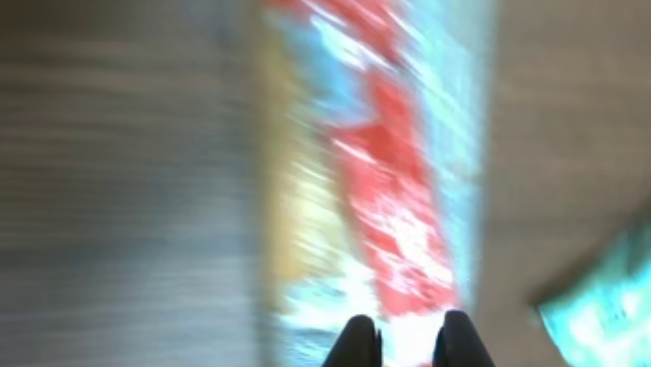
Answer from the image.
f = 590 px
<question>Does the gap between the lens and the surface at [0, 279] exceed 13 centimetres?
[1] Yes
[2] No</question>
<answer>[1] Yes</answer>
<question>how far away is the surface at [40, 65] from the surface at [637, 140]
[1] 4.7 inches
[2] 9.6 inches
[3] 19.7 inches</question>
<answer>[2] 9.6 inches</answer>
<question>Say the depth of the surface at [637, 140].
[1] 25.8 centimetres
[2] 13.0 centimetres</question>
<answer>[1] 25.8 centimetres</answer>
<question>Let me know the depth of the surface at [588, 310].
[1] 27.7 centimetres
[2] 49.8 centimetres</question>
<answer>[1] 27.7 centimetres</answer>
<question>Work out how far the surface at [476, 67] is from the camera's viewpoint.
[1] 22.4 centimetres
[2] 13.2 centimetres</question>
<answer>[1] 22.4 centimetres</answer>
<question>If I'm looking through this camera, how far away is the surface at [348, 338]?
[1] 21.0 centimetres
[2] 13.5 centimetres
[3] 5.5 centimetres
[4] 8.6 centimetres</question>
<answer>[4] 8.6 centimetres</answer>
